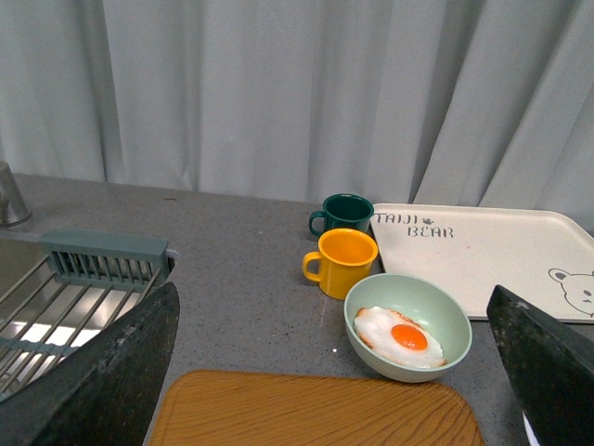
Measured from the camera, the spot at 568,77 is 20.8 in away.
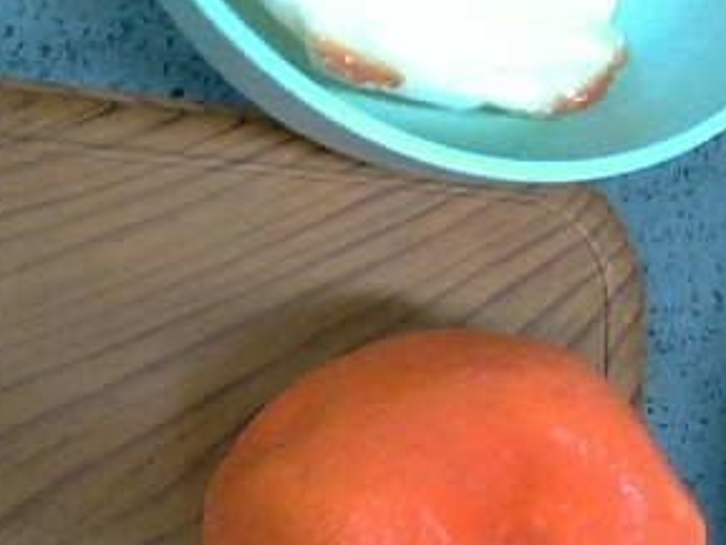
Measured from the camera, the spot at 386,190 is 7.6 in away.
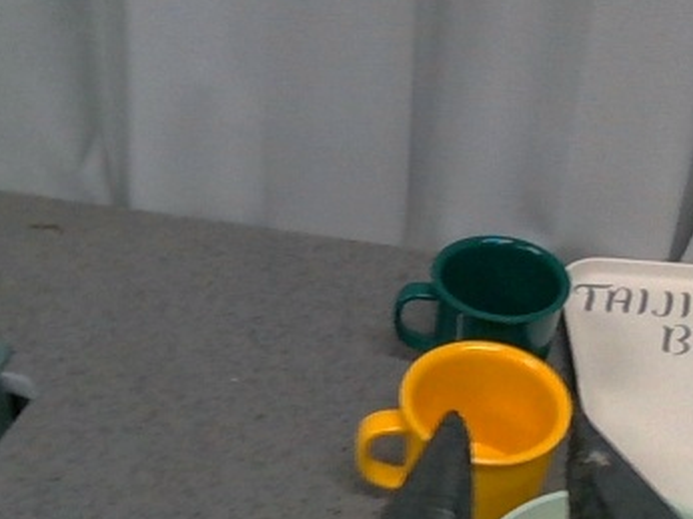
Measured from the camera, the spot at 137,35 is 21.3 in away.
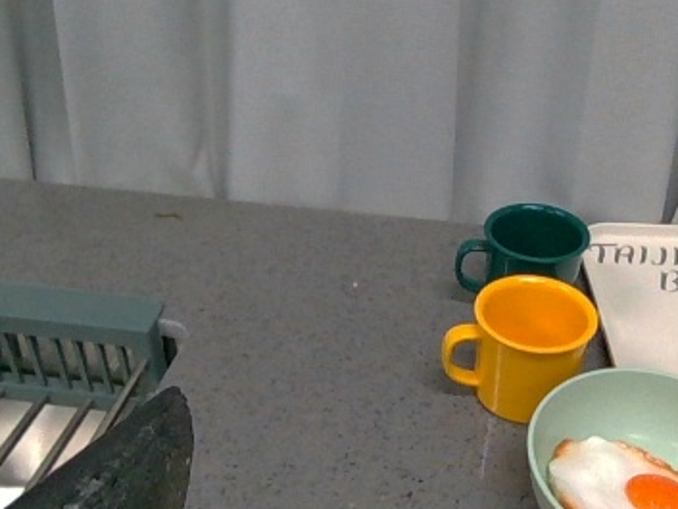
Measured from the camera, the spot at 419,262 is 25.3 in away.
